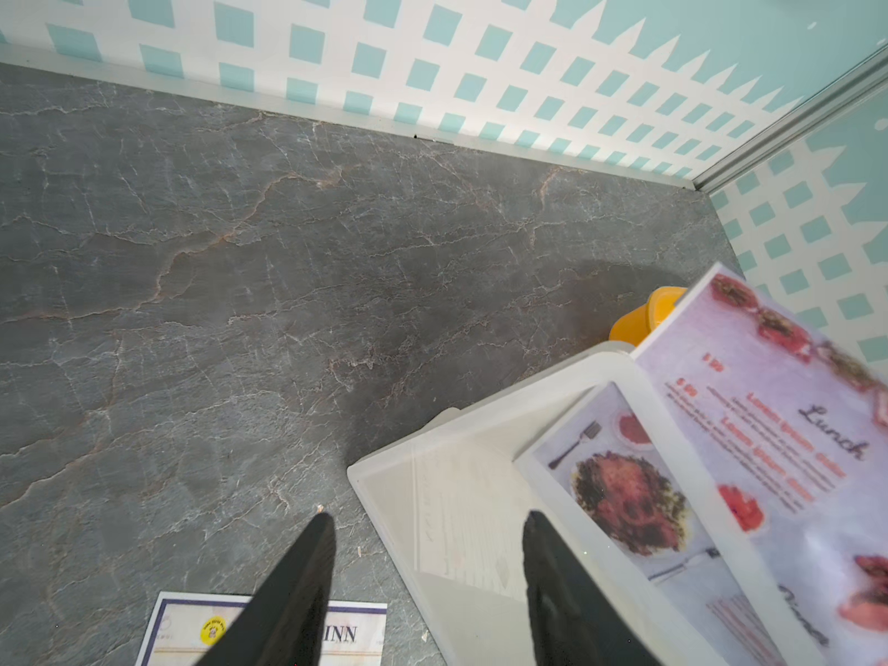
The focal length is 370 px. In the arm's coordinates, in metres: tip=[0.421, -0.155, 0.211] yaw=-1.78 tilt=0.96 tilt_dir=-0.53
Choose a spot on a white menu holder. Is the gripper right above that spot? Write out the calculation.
White menu holder: at (463, 584)
Where the gripper would land: (310, 512)
Offset right in the picture ≈ 0.085 m
Offset up in the picture ≈ -0.036 m
Picture right, in the arm's axes = (cos(yaw), sin(yaw)) = (cos(-1.78), sin(-1.78)) = (-0.208, -0.978)
Picture up, in the arm's axes = (-sin(yaw), cos(yaw)) = (0.978, -0.208)
Move = offset right * picture right + offset up * picture up = 0.085 * (-0.208, -0.978) + (-0.036) * (0.978, -0.208) = (-0.053, -0.076) m
New position = tip + move = (0.421, -0.155) + (-0.053, -0.076) = (0.368, -0.231) m
Length of the move = sqrt((-0.053)^2 + (-0.076)^2) = 0.093 m
Lined up (within 0.02 m)? 0.093 >= 0.02, so no
